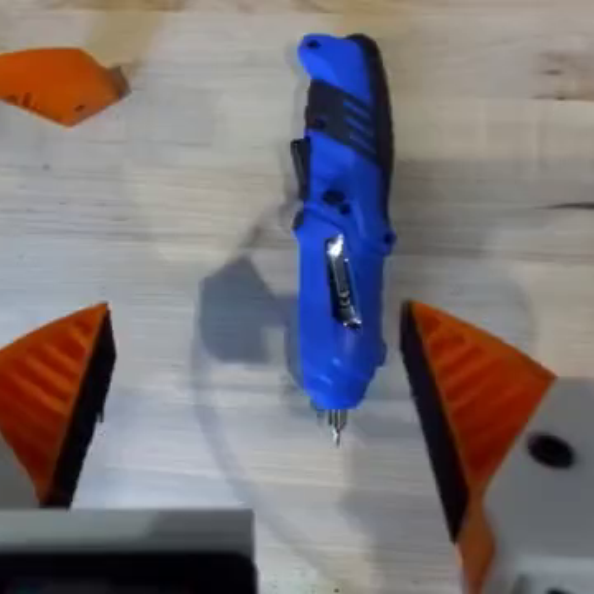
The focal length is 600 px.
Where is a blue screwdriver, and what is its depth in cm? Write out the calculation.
Pixel: (342, 150)
Opposite edges: (297, 240), (395, 238)
Size in the image = sqrt((395 - 297)^2 + (240 - 238)^2) = 98 px
True size: about 5.4 cm
Depth = focal length * true size / size in the image = 600 * 5.4 / 98 = 33.1 cm
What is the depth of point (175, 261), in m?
0.371
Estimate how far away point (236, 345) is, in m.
0.372
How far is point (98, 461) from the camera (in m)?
0.389
